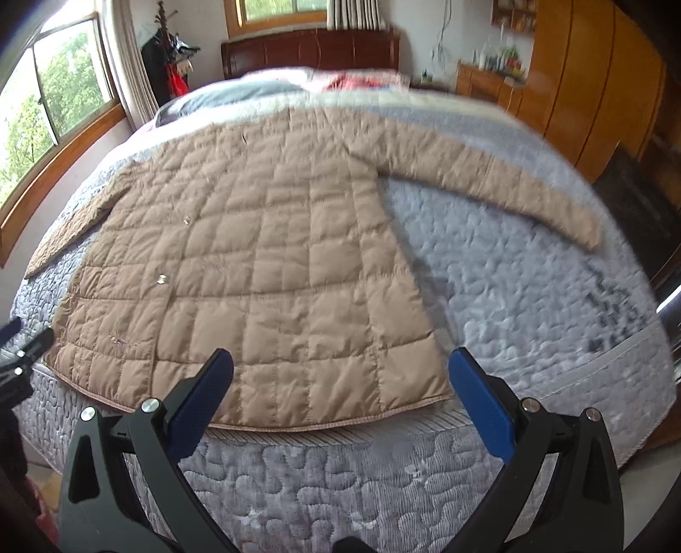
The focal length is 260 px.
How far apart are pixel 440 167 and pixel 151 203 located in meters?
0.417

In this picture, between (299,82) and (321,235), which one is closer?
(321,235)

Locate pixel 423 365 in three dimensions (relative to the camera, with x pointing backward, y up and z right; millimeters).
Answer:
(-168, -59, 56)

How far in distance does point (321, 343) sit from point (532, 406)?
142mm

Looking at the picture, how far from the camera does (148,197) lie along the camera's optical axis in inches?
12.35

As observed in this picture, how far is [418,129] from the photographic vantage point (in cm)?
37.8

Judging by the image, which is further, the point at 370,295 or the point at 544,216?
the point at 544,216

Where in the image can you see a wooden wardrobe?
(596,72)

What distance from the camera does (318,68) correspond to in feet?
6.352

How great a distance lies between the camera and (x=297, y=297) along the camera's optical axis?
0.203 meters

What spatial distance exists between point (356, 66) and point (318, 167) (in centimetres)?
254.3

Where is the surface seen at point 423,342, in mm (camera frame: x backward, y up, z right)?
(-178, -45, 58)

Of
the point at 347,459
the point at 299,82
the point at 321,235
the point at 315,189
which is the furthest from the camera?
the point at 299,82

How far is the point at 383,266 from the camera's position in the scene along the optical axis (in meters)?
0.215

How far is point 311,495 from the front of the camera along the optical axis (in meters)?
0.135

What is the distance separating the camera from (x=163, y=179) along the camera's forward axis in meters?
0.342

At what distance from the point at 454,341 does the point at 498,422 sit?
14.6cm

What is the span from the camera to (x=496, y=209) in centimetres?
29.1
